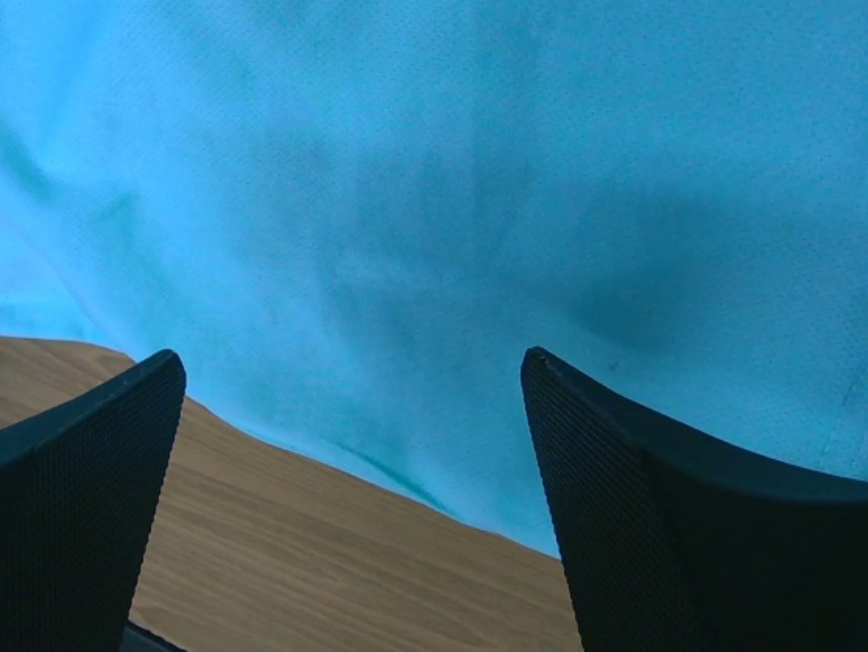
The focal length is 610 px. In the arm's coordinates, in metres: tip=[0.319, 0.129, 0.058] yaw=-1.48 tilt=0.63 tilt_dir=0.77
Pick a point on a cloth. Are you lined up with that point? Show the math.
Cloth: pixel (354, 153)
Where the gripper would land if lowered straight down: (414, 294)
Offset right in the picture ~ -0.018 m
Offset up in the picture ~ 0.041 m
Picture right, in the arm's axes = (cos(yaw), sin(yaw)) = (cos(-1.48), sin(-1.48)) = (0.091, -0.996)
Picture up, in the arm's axes = (-sin(yaw), cos(yaw)) = (0.996, 0.091)
Move = offset right * picture right + offset up * picture up = -0.018 * (0.091, -0.996) + 0.041 * (0.996, 0.091) = (0.039, 0.022) m
New position = tip + move = (0.319, 0.129) + (0.039, 0.022) = (0.358, 0.151) m
Distance to move = sqrt(0.039**2 + 0.022**2) = 0.045 m
Lined up (within 0.02 m)? 0.045 >= 0.02, so no
